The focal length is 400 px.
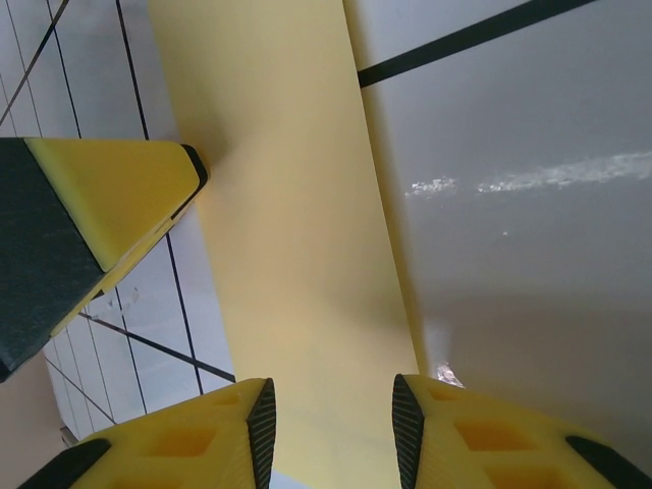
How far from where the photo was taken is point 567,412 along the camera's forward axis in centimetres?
7.9

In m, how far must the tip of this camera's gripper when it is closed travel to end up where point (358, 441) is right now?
0.043

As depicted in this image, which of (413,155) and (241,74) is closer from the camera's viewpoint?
(413,155)

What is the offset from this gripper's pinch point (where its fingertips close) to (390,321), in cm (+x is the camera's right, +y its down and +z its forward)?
(1.5, -1.5, 1.3)

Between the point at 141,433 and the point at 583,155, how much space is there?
8.8cm

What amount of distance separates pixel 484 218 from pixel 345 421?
0.265ft

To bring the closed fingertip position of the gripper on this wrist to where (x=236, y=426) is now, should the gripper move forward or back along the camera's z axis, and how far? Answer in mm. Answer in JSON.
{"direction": "back", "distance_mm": 25}

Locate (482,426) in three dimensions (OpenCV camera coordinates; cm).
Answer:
(2.8, 3.1, 7.0)

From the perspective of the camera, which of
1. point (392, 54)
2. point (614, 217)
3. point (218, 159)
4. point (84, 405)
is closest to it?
point (614, 217)

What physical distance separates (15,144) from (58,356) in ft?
1.683

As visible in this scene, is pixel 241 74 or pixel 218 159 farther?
pixel 218 159

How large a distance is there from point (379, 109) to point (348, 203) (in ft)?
0.083

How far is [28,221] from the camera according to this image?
94 millimetres

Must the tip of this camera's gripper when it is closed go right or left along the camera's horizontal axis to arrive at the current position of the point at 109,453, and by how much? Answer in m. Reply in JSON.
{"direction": "left", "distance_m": 0.035}

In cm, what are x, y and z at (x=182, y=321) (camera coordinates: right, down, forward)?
(-7.2, 3.7, 20.2)

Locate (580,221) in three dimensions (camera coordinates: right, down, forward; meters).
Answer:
(0.045, -0.005, 0.071)

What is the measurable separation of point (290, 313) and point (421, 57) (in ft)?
0.286

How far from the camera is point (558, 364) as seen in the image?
7.9 cm

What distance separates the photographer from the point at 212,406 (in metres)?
0.074

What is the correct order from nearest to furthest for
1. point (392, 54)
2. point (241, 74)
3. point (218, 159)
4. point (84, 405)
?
point (392, 54) → point (241, 74) → point (218, 159) → point (84, 405)

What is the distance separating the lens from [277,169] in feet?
0.410

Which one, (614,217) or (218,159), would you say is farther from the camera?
(218,159)

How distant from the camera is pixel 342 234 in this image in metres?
0.112

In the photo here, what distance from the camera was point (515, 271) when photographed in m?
0.081

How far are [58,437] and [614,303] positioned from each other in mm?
773

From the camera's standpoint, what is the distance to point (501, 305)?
0.084 m

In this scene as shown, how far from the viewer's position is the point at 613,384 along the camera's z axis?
73 millimetres
